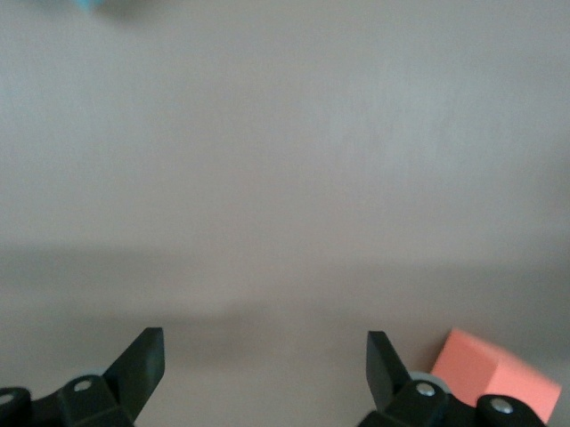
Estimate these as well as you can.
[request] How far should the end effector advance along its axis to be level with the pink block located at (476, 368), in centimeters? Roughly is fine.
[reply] Roughly 9 cm ahead of the tips.
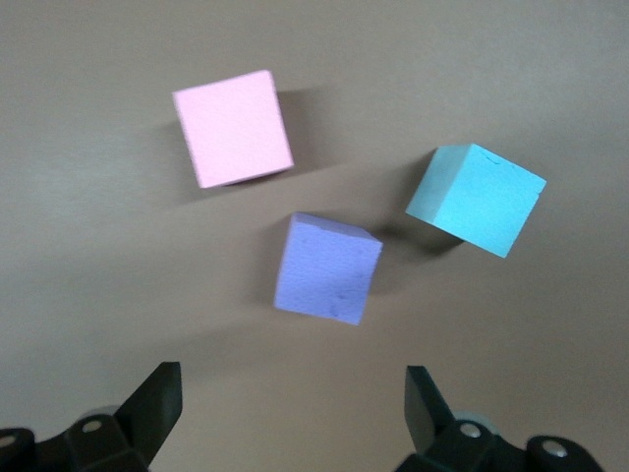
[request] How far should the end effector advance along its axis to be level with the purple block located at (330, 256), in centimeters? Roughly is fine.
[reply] Roughly 9 cm ahead of the tips.
